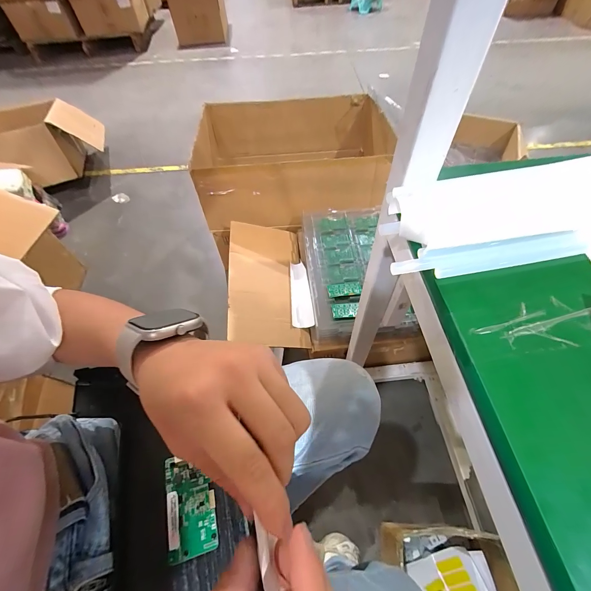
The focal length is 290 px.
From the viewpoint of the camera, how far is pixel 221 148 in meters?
1.351

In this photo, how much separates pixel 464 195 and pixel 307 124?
1.167m

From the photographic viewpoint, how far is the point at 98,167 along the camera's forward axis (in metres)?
1.795

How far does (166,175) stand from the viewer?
1783 millimetres

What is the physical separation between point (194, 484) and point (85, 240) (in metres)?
1.594

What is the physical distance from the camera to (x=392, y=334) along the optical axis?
2.599 ft

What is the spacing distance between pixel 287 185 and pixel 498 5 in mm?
803

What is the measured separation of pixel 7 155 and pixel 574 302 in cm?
230.6

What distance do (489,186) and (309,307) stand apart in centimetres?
59.7

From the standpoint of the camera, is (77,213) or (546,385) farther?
(77,213)

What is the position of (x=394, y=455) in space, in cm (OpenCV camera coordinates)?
(30.2, 48.9, 87.1)

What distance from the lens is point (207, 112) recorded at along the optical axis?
3.849 feet

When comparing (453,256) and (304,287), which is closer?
(453,256)

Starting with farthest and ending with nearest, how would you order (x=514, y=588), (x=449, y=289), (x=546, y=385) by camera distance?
1. (x=514, y=588)
2. (x=449, y=289)
3. (x=546, y=385)

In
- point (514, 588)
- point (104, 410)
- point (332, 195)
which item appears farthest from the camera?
point (332, 195)

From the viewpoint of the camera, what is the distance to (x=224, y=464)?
136mm

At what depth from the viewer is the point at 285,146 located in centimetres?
135.8

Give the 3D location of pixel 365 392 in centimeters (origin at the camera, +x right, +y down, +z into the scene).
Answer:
(9.5, 13.2, 38.9)

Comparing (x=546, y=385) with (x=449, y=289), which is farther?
(x=449, y=289)

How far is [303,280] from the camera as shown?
92.2cm

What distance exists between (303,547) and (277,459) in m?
0.037

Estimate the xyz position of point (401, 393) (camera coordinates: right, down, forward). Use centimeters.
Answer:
(35.2, 32.6, 94.8)

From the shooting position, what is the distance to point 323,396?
1.225 ft
